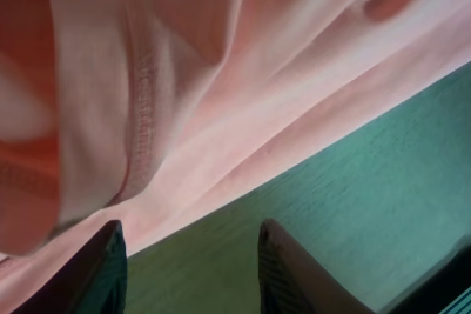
Prompt: If I'm the end effector, what's the offset to the pink cloth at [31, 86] from my fingertips?
Response: 47mm to the left, 28mm up and 32mm forward in the hand's frame.

